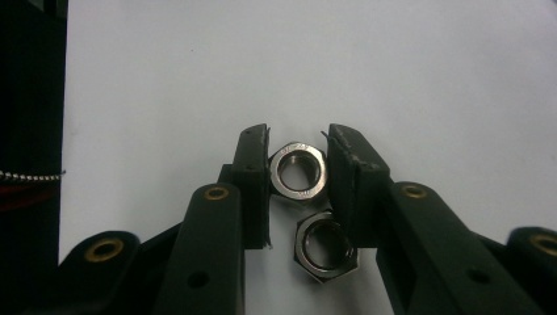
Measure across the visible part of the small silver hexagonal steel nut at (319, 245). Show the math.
Real size ≈ 1.8 cm
Endpoints: (302, 221), (340, 274)
Apparent size = √((340 - 302)² + (274 - 221)²) = 65 px
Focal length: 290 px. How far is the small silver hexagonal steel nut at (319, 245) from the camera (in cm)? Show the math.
Depth = focal length × real size / apparent size = 290 × 1.8 / 65 = 8.0 cm
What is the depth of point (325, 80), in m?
0.13
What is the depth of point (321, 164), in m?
0.09
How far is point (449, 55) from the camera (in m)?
0.12
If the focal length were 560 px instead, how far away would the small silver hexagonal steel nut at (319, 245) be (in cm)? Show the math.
Depth = focal length × real size / apparent size = 560 × 1.8 / 65 = 15.5 cm
